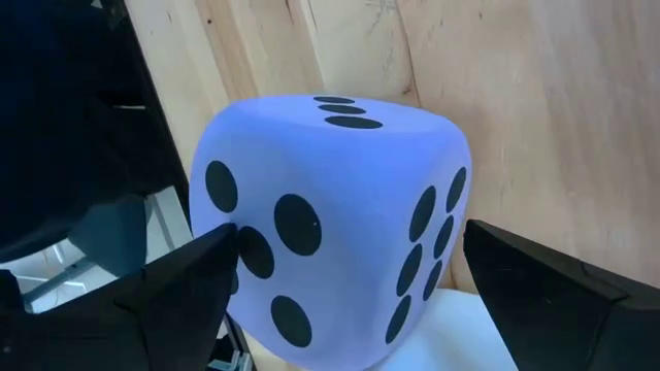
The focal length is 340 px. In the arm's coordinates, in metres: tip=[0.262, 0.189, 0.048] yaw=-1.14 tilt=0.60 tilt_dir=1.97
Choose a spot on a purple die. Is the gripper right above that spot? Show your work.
Purple die: pixel (330, 206)
Going straight down, the gripper lands at: (360, 240)
Gap right in the image ≈ 0.006 m, after correcting for the viewing angle (in raw pixels, the point is left of the landing spot)
Gap up in the image ≈ 0.023 m
Image right, in the arm's axes = (cos(yaw), sin(yaw)) = (cos(-1.14), sin(-1.14)) = (0.418, -0.909)
Image up, in the arm's axes = (-sin(yaw), cos(yaw)) = (0.909, 0.418)
Move = gap right × image right + gap up × image up = 0.006 × (0.418, -0.909) + 0.023 × (0.909, 0.418) = (0.023, 0.004) m
Goal = tip + move = (0.262, 0.189) + (0.023, 0.004) = (0.285, 0.193) m
Length of the move = √(0.023² + 0.004²) = 0.023 m
Lined up (within 0.02 m)? 0.023 ≥ 0.02, so no
